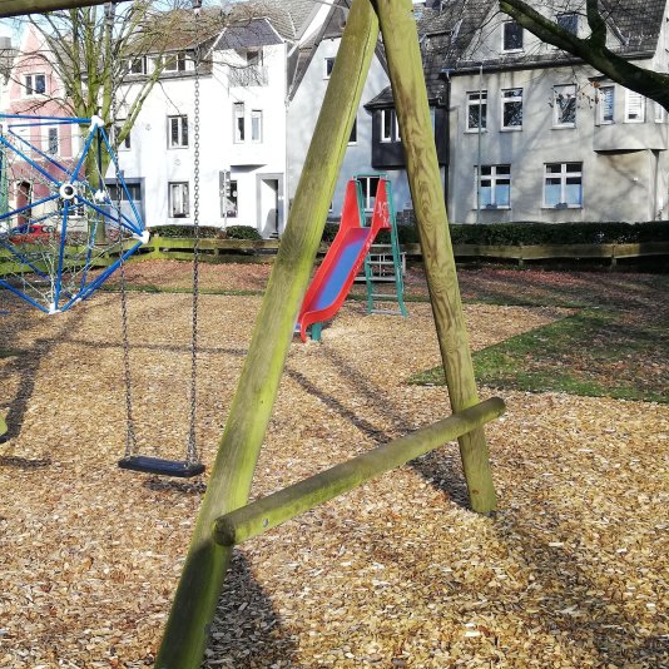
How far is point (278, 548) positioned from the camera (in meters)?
4.62

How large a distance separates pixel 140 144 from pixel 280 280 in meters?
41.0

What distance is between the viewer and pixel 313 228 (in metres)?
3.36

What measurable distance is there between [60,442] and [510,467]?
9.83 ft

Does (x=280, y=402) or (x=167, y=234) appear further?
(x=167, y=234)

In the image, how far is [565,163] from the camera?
119ft

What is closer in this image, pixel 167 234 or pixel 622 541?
pixel 622 541

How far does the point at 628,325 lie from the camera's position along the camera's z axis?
42.4 feet

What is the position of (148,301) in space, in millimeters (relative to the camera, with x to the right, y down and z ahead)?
(-3211, -573, 16346)

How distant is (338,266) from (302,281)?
26.8 ft

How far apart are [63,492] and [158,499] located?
0.55 meters

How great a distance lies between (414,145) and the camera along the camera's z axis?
13.3 ft

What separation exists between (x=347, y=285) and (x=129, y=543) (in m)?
6.69

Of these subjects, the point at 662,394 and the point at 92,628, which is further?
the point at 662,394

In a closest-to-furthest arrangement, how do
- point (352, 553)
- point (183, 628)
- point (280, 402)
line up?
1. point (183, 628)
2. point (352, 553)
3. point (280, 402)

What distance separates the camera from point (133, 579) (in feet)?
13.8

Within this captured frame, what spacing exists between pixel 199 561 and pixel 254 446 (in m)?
0.42

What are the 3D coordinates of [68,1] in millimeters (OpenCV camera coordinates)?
(-1229, -1538, 4316)

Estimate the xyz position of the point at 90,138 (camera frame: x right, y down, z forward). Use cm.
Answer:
(-154, -124, 595)

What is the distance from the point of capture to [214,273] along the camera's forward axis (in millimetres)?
22356

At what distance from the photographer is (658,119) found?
34669 millimetres

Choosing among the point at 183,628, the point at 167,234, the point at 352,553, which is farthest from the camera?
the point at 167,234

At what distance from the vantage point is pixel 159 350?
10.9 metres
